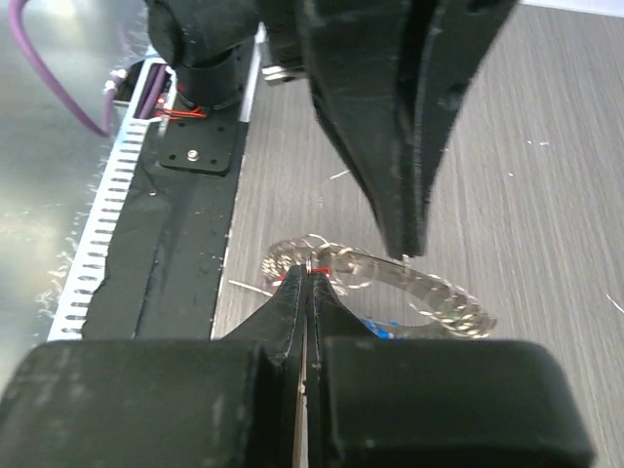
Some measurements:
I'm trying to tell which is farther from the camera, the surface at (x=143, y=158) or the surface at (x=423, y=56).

the surface at (x=143, y=158)

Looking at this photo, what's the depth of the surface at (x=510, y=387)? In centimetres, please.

around 3.2 cm

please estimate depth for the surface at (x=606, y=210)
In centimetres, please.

around 40.1 cm

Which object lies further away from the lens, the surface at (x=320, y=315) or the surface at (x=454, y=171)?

the surface at (x=454, y=171)

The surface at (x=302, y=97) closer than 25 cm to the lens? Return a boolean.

false

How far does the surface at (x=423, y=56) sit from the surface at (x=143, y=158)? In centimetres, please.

around 34.2 cm

